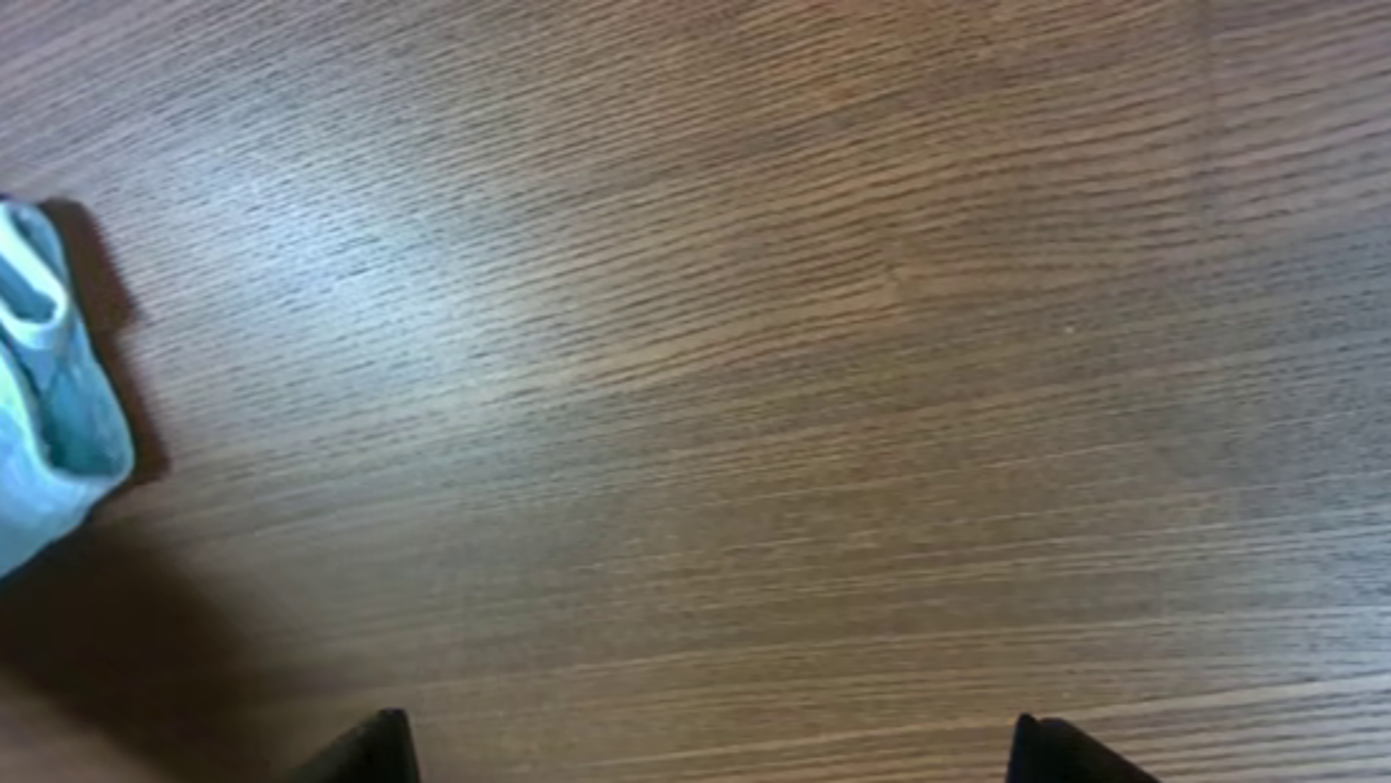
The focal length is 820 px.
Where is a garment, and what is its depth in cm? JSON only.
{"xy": [29, 428], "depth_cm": 25.4}
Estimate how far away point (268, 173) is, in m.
0.235
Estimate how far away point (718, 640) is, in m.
0.250
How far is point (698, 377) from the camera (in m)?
0.226
